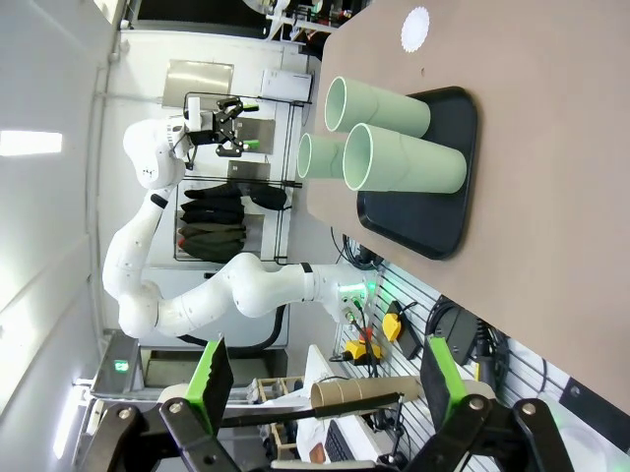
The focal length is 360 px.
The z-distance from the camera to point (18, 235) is 2.19 metres.
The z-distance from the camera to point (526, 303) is 0.37 metres.
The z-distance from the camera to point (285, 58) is 4.06 metres.
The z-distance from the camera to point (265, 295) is 0.94 metres.
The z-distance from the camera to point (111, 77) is 3.64 metres.
